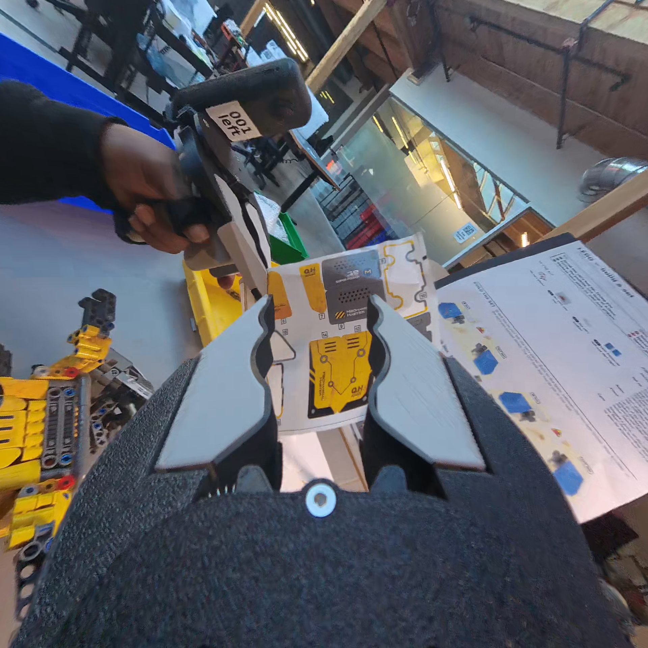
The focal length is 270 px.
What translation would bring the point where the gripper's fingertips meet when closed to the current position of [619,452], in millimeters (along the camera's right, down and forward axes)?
(302, 146, 125)

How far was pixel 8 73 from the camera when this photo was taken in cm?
40.1

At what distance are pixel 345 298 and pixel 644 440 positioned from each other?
354 mm

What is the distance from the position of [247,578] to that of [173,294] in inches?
19.72

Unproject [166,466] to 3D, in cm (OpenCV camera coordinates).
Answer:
(-3.5, 3.2, 6.1)

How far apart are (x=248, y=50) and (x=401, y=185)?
293.2 centimetres

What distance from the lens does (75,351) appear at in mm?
205

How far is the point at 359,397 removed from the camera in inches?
7.91

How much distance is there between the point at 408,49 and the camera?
15.676ft

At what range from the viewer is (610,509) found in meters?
0.259

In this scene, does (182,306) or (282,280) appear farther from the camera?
(182,306)

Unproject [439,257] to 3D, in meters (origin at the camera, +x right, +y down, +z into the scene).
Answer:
(1.753, -1.016, 4.122)

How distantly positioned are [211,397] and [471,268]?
0.410 meters

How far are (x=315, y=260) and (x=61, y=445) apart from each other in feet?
0.713

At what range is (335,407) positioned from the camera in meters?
0.201

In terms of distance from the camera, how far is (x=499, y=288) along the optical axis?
14.70 inches

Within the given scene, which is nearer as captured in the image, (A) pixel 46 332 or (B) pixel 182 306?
(A) pixel 46 332

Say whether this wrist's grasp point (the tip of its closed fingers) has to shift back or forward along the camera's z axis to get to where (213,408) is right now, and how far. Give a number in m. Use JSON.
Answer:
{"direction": "back", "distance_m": 0.079}

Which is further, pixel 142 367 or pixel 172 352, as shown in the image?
pixel 172 352

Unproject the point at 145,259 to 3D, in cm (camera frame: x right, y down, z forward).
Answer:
(-30.7, -11.2, 46.9)

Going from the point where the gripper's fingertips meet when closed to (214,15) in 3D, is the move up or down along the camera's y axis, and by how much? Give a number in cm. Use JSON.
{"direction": "up", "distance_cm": 224.2}

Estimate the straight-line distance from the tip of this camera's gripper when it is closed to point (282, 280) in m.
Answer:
0.074

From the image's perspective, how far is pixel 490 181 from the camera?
3.903 meters

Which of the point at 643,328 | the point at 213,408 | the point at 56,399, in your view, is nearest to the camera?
the point at 213,408

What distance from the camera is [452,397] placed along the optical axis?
7.8 centimetres

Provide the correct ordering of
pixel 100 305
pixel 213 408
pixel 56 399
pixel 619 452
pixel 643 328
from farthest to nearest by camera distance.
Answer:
pixel 643 328
pixel 619 452
pixel 100 305
pixel 56 399
pixel 213 408

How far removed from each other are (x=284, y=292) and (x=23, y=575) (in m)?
0.207
